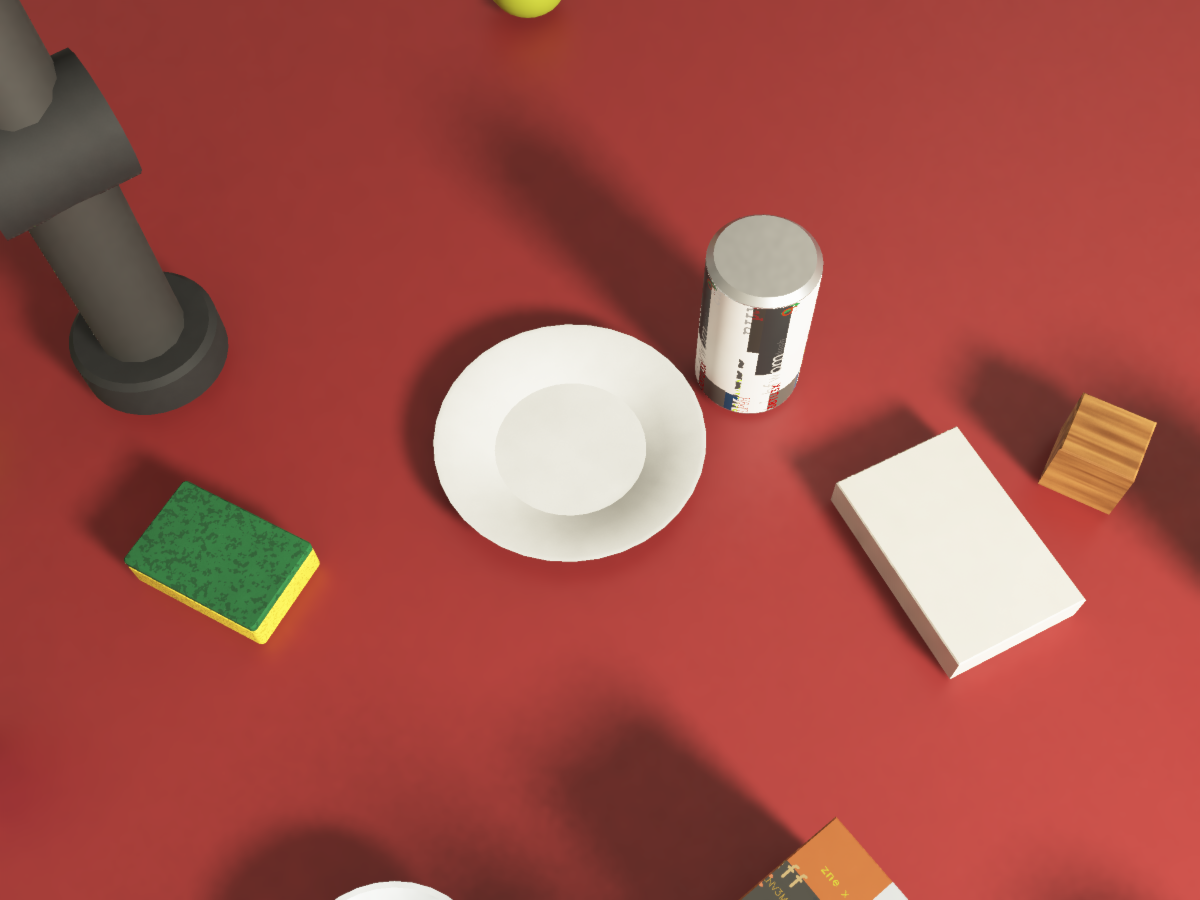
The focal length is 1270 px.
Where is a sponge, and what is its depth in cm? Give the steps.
Position in the image: (223, 561)
Opposite edges: (151, 522), (295, 598)
Apparent span = sqrt((295 - 151)^2 + (598 - 522)^2) = 163 px
True span: about 9.6 cm
Distance = focal length * true span / apparent span = 1270 * 9.6 / 163 = 74.8 cm
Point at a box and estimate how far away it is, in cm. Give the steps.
Position in the image: (955, 551)
Opposite edges: (895, 455), (1019, 642)
Apparent span = sqrt((1019 - 895)^2 + (642 - 455)^2) = 224 px
True span: about 13.0 cm
Distance = focal length * true span / apparent span = 1270 * 13.0 / 224 = 73.7 cm
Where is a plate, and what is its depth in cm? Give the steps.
Position in the image: (569, 443)
Opposite edges: (434, 443), (705, 443)
Apparent span = 705 - 434 = 271 px
True span: about 16.6 cm
Distance = focal length * true span / apparent span = 1270 * 16.6 / 271 = 77.8 cm
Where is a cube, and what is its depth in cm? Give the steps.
Position in the image: (1097, 453)
Opposite edges: (1078, 500), (1118, 407)
Apparent span = sqrt((1118 - 1078)^2 + (500 - 407)^2) = 101 px
True span: about 6.0 cm
Distance = focal length * true span / apparent span = 1270 * 6.0 / 101 = 75.4 cm
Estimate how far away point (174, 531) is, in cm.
73.9
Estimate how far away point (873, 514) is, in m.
0.744
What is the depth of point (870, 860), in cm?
59.6
